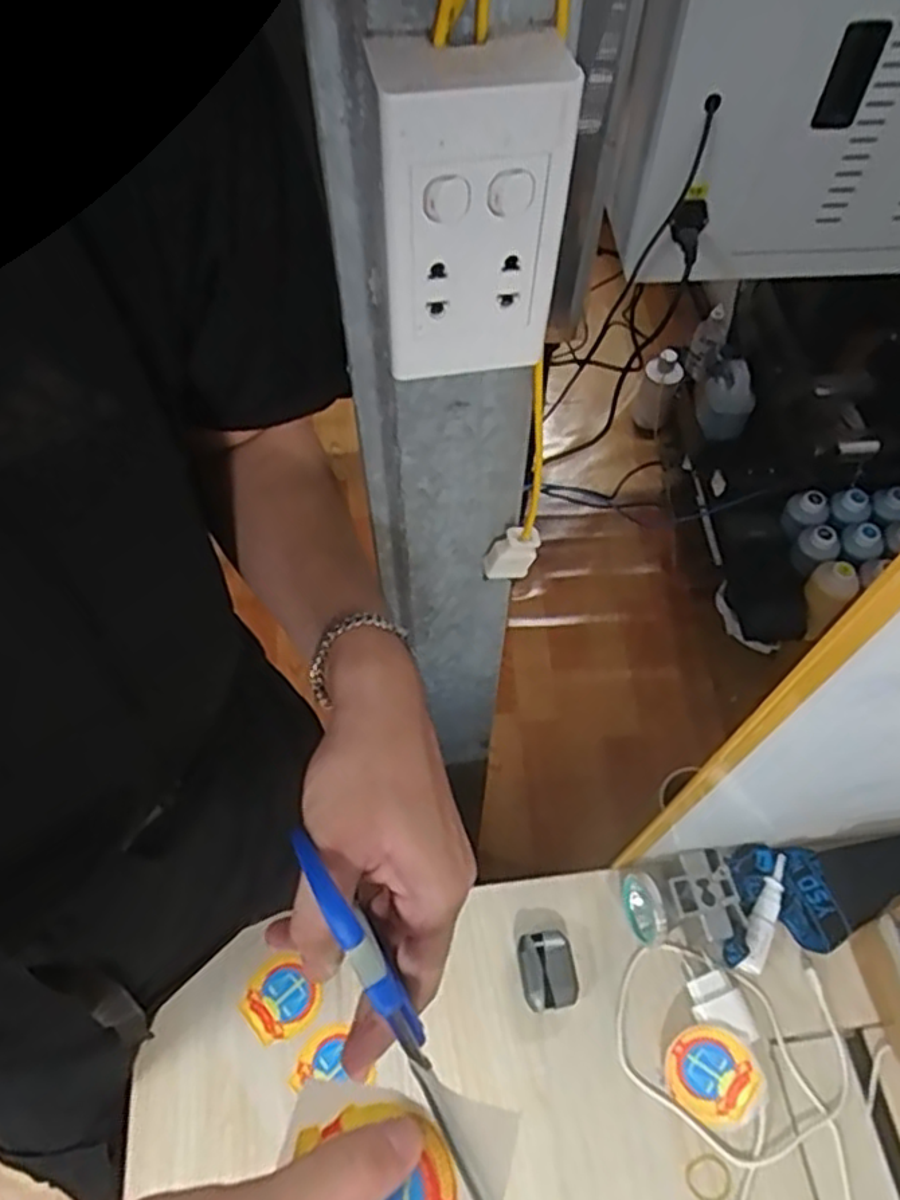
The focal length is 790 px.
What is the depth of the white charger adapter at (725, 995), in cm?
64.7
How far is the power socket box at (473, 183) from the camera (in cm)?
30.9
